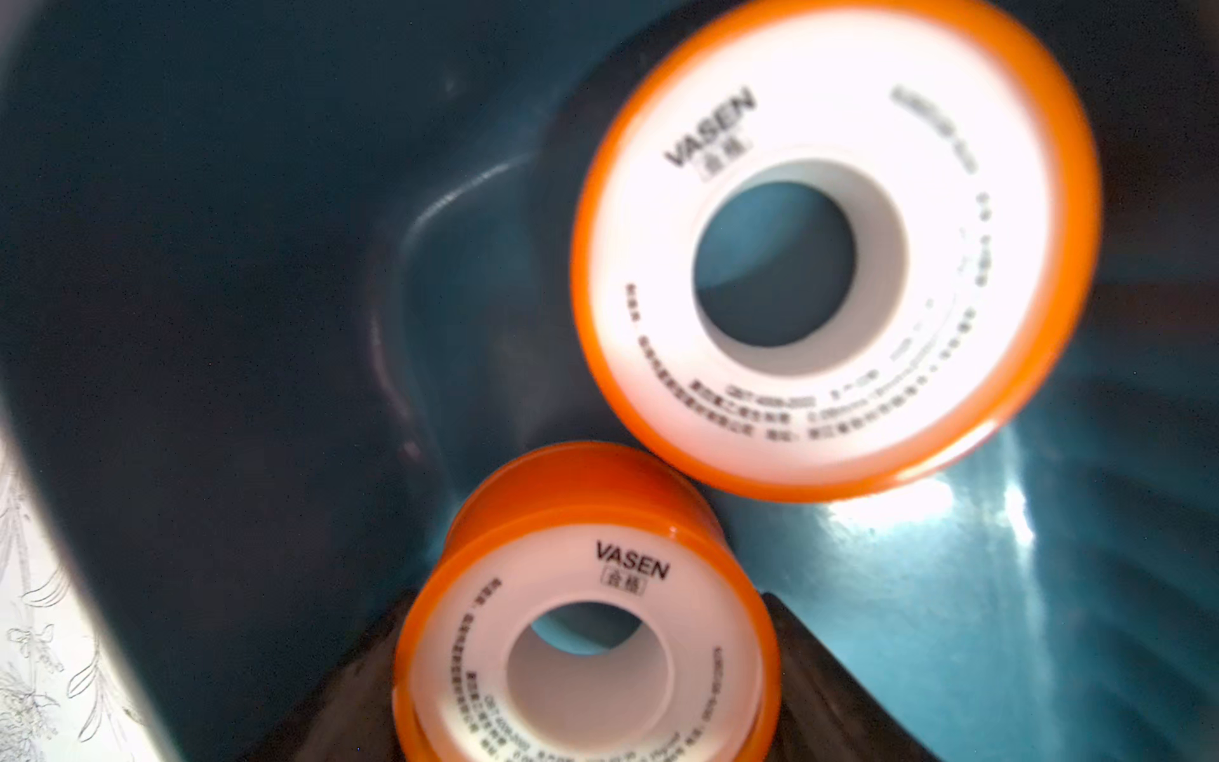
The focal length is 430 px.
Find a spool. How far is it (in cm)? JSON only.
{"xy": [501, 681], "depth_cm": 7.2}
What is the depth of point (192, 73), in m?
0.056
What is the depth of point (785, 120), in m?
0.062
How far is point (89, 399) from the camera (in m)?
0.066
